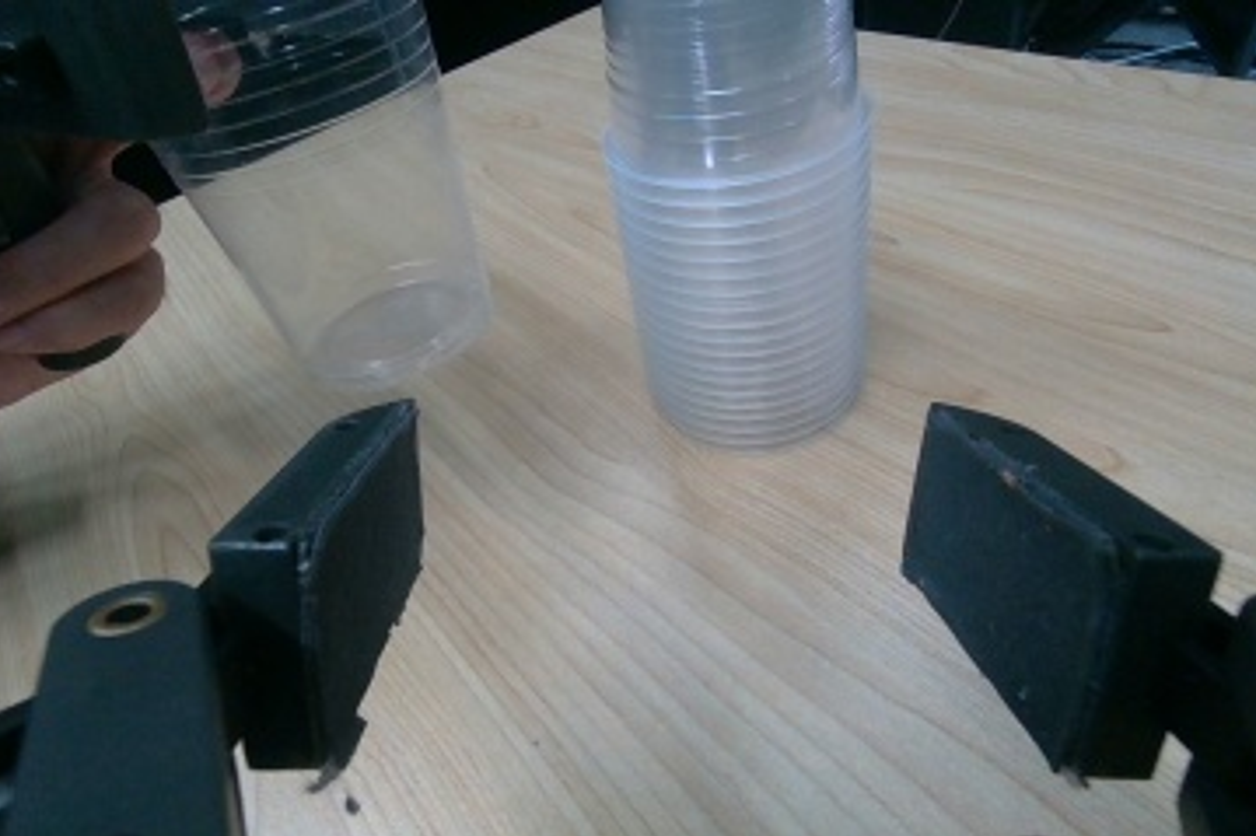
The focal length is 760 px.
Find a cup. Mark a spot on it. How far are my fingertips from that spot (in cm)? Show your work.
Where the fingertips would meet: pixel (649, 477), depth ~ 11.2 cm
Cup: pixel (320, 169), depth ~ 14.5 cm
Forward = object depth - fingertip depth = 14.5 - 11.2 = 3.3 cm
Right of the fingertips ~ -6.1 cm
Down from the fingertips ~ -5.7 cm
Distance = sqrt(forward**2 + right**2 + down**2) = sqrt(3.3**2 + (-6.1)**2 + (-5.7)**2) = 9.0 cm
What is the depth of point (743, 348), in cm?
20.9
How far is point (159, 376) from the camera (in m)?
0.339
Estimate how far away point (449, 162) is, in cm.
16.2
